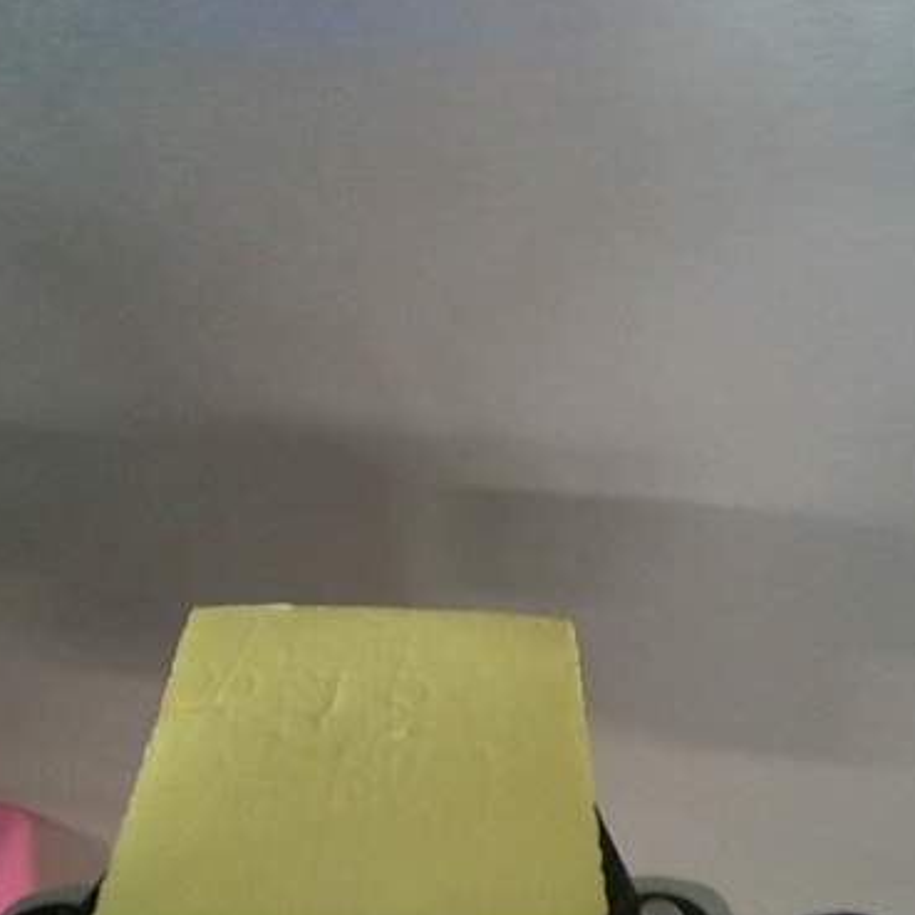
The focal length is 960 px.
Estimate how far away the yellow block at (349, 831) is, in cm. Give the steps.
Physical span ~ 5.8 cm
Opposite edges: (122, 831), (596, 831)
Apparent span = 596 - 122 = 474 px
Depth = focal length * physical span / apparent span = 960 * 5.8 / 474 = 11.7 cm
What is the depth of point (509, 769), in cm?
12.5
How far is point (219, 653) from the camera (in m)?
0.143
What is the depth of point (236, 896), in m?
0.108
